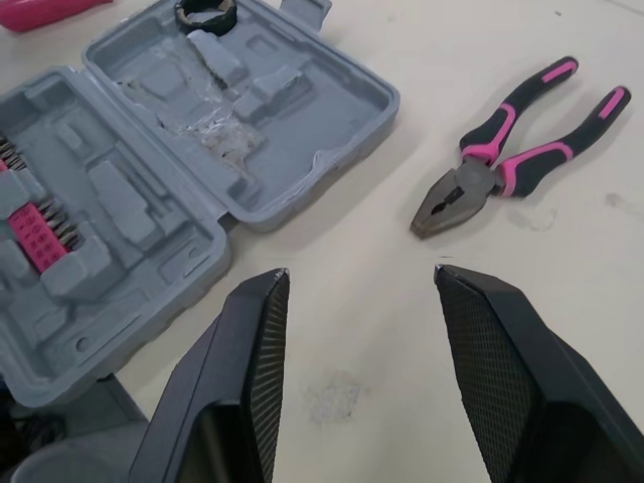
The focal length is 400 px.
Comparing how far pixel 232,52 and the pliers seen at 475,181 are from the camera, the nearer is the pliers seen at 475,181.
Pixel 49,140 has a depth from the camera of 26 centimetres.
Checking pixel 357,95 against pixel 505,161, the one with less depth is pixel 505,161.
